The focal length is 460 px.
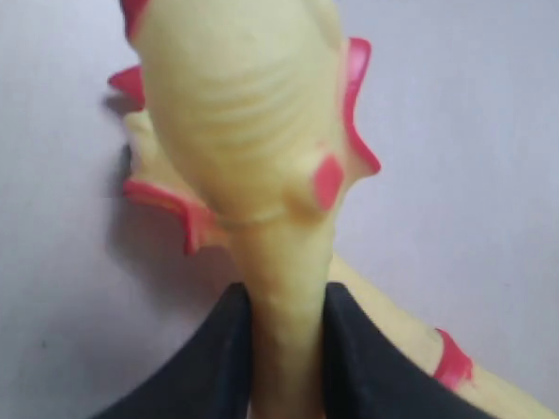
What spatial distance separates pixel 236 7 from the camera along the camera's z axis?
0.250 ft

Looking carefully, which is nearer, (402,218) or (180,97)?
(180,97)

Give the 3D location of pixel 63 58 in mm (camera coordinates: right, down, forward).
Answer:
(-83, -58, 179)

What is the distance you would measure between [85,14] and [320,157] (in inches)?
5.74

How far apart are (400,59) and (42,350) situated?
233 mm

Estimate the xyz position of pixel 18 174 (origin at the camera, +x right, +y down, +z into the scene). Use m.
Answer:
(-0.093, -0.012, 0.166)

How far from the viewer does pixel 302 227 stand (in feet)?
0.308

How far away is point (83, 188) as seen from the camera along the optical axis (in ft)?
0.576

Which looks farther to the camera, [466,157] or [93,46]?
[466,157]

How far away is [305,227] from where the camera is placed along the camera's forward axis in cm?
9.4

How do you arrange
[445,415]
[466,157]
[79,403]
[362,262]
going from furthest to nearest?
[466,157] > [362,262] > [79,403] > [445,415]

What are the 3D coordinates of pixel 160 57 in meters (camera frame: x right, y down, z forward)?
(-0.021, -0.026, 0.080)

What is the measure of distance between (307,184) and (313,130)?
0.42 inches

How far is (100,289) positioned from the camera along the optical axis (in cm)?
17.3

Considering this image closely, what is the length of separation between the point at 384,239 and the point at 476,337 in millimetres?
80

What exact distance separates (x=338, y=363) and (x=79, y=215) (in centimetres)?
12.6

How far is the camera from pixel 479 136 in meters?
0.293

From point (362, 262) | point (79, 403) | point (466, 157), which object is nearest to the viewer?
point (79, 403)

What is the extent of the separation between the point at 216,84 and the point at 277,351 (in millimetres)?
58

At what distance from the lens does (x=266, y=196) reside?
0.294ft

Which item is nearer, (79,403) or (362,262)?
(79,403)

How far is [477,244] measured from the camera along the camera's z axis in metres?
0.276

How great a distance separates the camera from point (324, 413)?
3.96 inches
